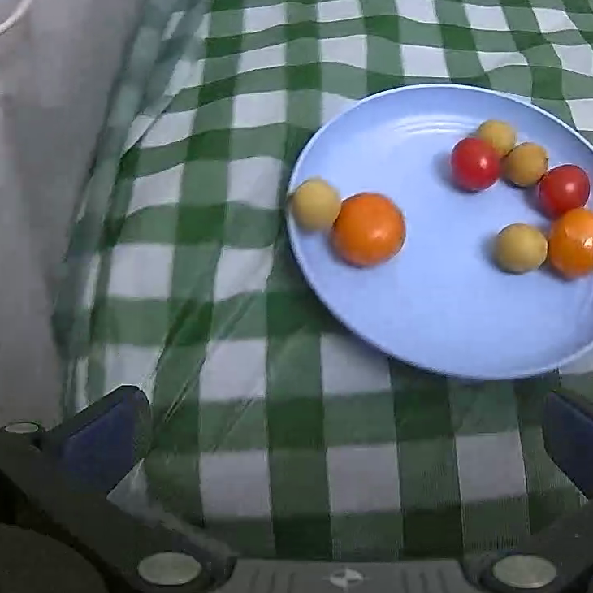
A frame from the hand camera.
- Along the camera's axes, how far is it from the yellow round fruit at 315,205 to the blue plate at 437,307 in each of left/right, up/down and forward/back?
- right 6.2 centimetres, then down 5.2 centimetres, then forward 0.9 centimetres
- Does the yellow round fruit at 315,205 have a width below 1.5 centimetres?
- no
